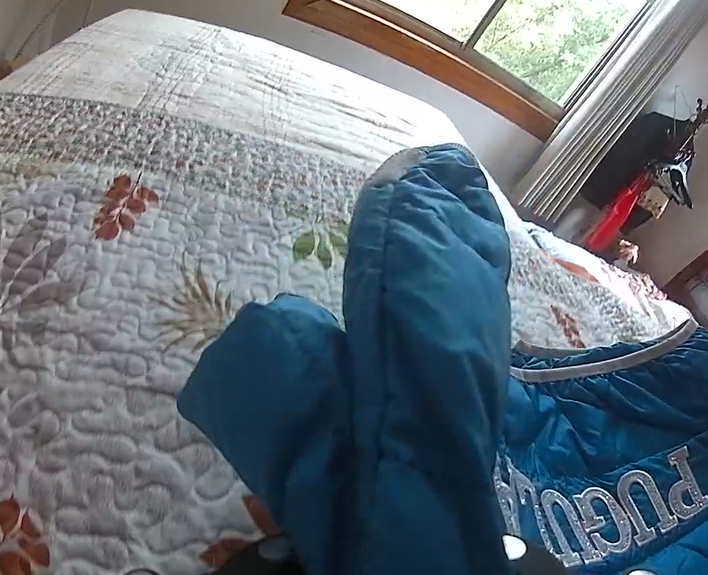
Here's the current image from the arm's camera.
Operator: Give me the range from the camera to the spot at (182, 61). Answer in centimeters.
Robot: That's 74 centimeters.
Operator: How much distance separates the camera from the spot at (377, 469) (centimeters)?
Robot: I'd estimate 7 centimeters.
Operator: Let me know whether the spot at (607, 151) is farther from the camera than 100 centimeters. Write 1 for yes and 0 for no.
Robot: 1
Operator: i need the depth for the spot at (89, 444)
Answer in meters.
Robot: Roughly 0.23 meters.
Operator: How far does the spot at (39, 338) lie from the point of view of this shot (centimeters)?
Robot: Its depth is about 26 centimeters.
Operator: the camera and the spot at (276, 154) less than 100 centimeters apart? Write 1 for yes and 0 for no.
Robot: 1
